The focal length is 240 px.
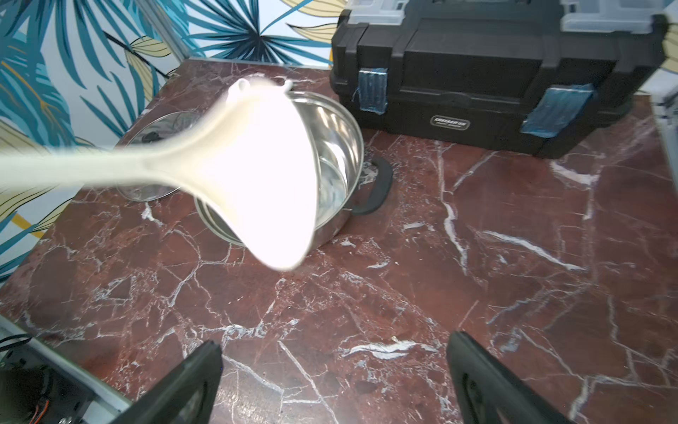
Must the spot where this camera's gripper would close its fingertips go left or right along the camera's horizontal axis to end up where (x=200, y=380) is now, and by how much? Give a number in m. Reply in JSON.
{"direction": "left", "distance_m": 0.046}

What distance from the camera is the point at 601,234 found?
0.35 metres

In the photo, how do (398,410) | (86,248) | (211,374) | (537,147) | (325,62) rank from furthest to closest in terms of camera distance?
(325,62) > (86,248) > (537,147) > (398,410) > (211,374)

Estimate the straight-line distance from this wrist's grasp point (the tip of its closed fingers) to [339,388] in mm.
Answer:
287

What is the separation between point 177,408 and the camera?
71mm

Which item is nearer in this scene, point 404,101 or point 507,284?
point 507,284

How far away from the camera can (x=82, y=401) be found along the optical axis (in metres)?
0.36

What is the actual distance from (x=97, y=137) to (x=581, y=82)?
38.59 inches

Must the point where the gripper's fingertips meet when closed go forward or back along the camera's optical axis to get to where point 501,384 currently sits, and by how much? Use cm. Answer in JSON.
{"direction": "back", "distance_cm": 2.8}

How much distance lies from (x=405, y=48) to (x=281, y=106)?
0.31m

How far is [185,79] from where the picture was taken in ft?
2.26

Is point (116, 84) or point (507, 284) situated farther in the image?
point (116, 84)

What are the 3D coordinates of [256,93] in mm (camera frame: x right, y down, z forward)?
(-36, -50, 111)

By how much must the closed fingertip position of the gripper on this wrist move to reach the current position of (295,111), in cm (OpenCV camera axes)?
(-1.6, -8.9, 0.6)

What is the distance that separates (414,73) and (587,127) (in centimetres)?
25.0

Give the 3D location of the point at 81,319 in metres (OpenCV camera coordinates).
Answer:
(-0.447, 0.185, 0.422)

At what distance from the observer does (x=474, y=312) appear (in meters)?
0.33

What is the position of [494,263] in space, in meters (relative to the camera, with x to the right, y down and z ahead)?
(0.242, 0.077, 0.356)

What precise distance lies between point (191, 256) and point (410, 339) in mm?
395

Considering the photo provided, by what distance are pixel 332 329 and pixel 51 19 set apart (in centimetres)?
82.6

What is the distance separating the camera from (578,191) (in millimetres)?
380

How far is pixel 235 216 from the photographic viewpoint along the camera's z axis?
14.7 cm

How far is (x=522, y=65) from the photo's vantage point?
30.0 centimetres

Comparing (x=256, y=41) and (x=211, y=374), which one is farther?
(x=256, y=41)

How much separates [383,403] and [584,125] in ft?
1.47

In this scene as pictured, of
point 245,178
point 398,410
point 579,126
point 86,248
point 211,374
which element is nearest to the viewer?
point 211,374

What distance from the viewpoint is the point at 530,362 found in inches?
11.85
